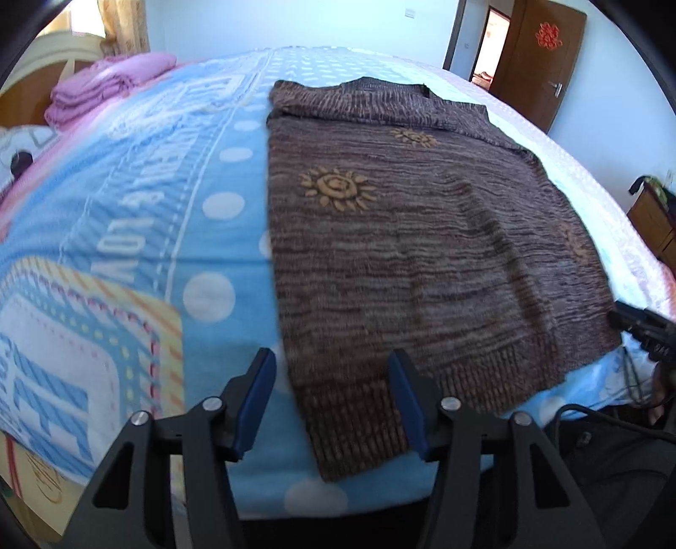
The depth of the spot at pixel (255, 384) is 0.09 m.
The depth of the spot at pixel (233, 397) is 0.08 m.
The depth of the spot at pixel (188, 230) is 0.15 m.
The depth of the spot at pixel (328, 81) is 0.39 m.
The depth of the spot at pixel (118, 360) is 0.10 m.
